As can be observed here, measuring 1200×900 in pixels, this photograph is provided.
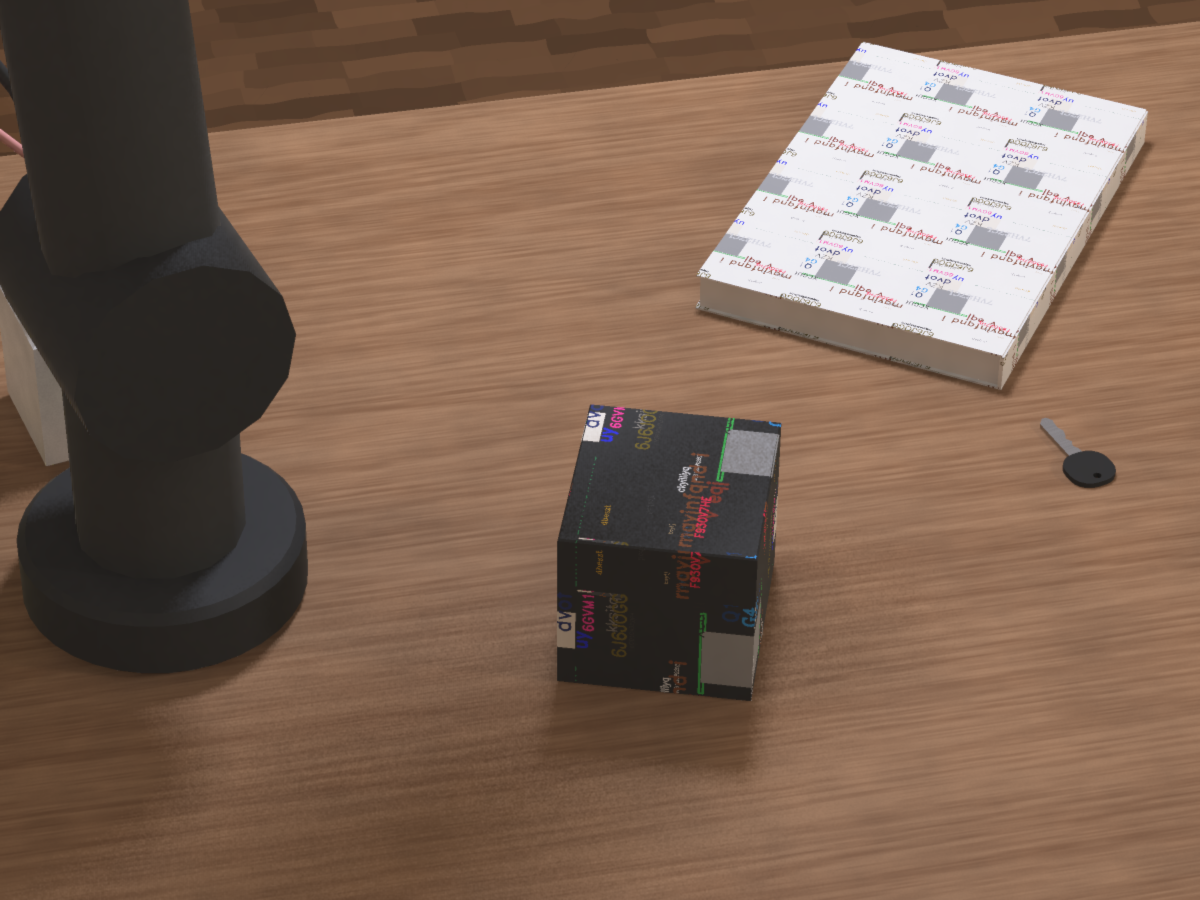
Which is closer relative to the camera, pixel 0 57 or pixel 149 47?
pixel 149 47

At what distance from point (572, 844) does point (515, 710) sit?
85mm

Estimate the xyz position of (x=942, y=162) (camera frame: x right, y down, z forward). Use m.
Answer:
(0.176, -0.148, 1.887)

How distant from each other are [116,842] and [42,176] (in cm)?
27.8

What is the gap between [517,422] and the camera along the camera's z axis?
175.0 cm

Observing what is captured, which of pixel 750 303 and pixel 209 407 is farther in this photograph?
pixel 750 303

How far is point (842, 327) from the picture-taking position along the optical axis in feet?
5.882

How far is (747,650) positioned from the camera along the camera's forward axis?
1580 millimetres

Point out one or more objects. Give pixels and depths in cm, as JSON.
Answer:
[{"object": "box", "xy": [667, 552], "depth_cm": 155.2}, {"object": "book", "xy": [925, 214], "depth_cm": 185.1}]

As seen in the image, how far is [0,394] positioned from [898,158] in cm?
47.5

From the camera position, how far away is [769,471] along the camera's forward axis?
1593 millimetres

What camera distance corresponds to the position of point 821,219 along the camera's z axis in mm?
1846

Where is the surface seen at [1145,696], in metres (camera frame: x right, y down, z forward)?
(0.238, 0.108, 1.603)

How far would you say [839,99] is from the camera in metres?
1.932

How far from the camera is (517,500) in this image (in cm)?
170.4

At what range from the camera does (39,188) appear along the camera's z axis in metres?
1.491

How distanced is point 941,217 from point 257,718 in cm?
47.4

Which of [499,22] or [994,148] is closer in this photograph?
[994,148]
